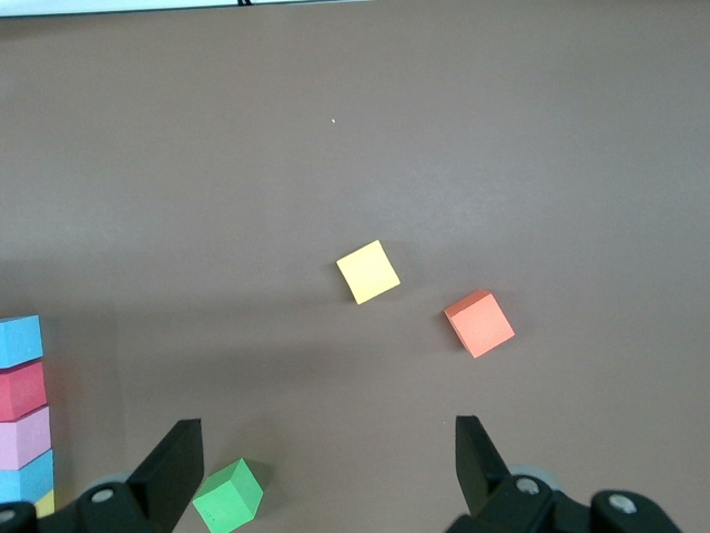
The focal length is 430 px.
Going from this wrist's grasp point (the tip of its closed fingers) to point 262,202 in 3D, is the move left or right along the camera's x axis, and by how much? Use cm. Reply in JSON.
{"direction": "left", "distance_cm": 12.3}

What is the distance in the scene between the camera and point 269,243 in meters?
0.603

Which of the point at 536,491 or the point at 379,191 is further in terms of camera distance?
the point at 379,191

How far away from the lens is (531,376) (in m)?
0.608

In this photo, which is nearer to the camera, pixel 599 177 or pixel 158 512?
pixel 158 512

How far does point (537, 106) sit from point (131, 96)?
565mm

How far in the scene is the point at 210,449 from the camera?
61.9cm

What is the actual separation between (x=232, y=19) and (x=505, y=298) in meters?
0.543

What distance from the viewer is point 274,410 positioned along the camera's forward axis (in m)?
0.615

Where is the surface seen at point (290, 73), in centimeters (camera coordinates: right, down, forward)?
(-9.4, -26.9, 59.1)

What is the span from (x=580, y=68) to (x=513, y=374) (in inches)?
17.12

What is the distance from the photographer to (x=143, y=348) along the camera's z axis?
0.613 meters

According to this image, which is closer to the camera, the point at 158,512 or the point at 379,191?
the point at 158,512

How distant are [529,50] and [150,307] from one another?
2.098 feet

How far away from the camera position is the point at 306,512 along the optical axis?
62.3 centimetres

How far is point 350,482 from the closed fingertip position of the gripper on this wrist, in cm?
52.0

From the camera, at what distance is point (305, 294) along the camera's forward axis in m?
0.606

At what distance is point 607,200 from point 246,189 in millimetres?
503

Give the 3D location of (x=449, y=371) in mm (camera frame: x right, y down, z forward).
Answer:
(131, 146, 609)

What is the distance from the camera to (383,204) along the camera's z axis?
598mm

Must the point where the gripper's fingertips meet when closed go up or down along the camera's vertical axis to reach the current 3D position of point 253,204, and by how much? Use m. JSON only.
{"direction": "up", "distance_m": 0.148}

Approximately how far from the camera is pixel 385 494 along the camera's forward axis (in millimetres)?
620

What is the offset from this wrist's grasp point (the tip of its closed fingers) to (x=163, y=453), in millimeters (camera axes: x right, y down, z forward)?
(-45, -6, -41)

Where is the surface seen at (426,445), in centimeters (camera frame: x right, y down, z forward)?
(9.9, 25.5, 61.5)
